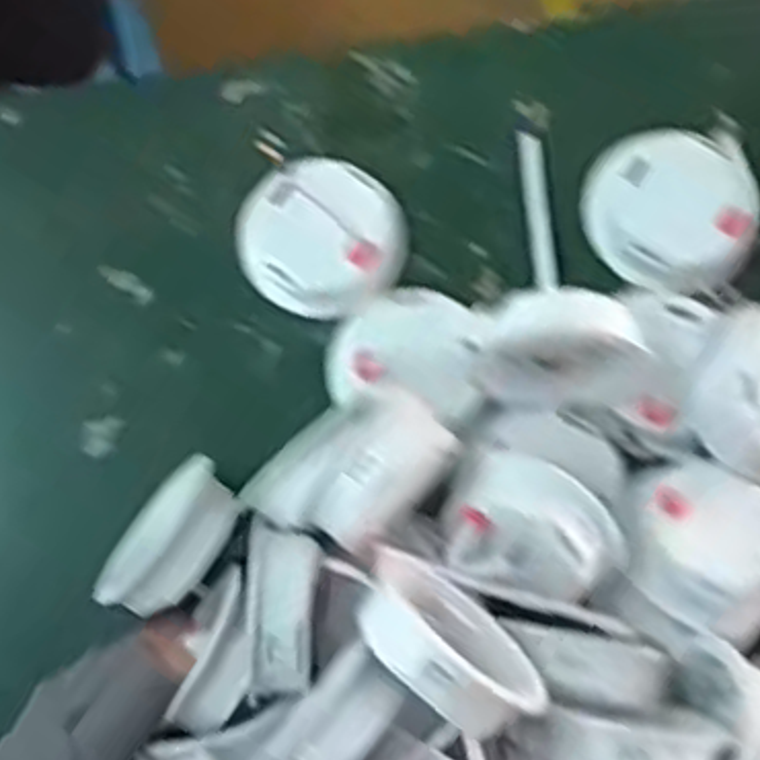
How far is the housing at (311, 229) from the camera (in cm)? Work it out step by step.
Edges: (235, 238), (407, 238)
Actual size ≈ 7.7 cm
Apparent size = 407 - 235 = 172 px
Focal length ≈ 1190 px
Distance = focal length * actual size / apparent size = 1190 * 7.7 / 172 = 53.3 cm
